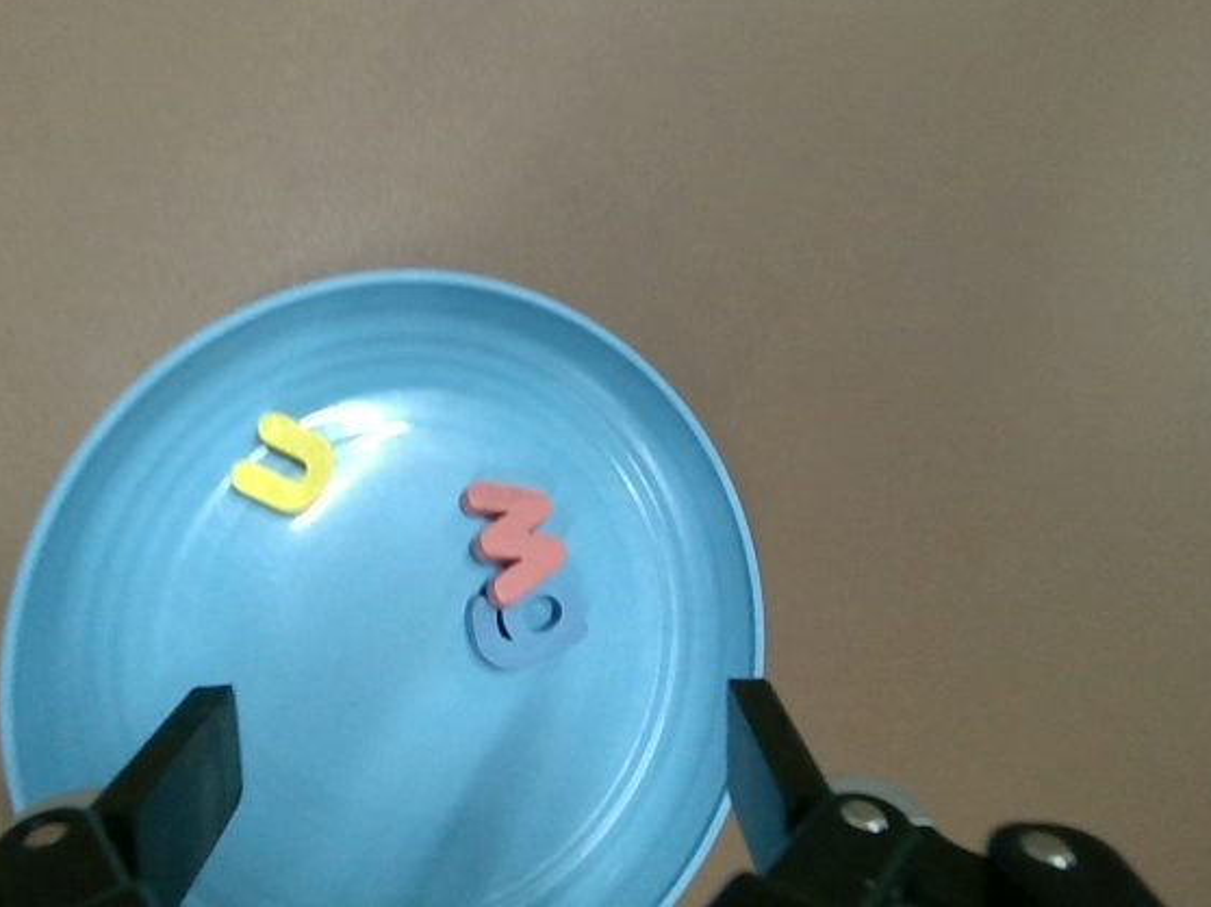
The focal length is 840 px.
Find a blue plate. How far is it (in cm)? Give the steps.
Position in the image: (417, 771)
Opposite edges: (16, 589), (758, 589)
Span in pixels = 758 - 16 = 742 px
Physical span ≈ 19.4 cm
Distance = focal length · physical span / span in pixels = 840 · 19.4 / 742 = 22.0 cm
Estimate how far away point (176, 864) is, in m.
0.122
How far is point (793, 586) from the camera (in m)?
0.283
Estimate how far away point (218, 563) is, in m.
0.223
